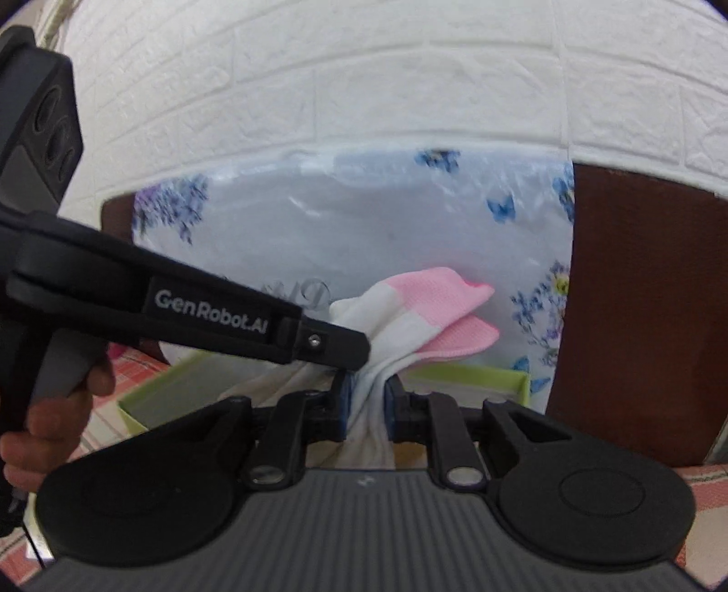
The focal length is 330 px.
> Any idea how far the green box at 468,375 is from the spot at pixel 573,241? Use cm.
12.3 cm
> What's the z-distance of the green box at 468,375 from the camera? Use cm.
24.0 cm
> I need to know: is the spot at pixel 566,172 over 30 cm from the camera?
nope
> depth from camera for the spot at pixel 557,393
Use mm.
224 mm
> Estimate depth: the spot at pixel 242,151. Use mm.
300 mm
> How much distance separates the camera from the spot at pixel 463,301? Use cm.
17.4 cm
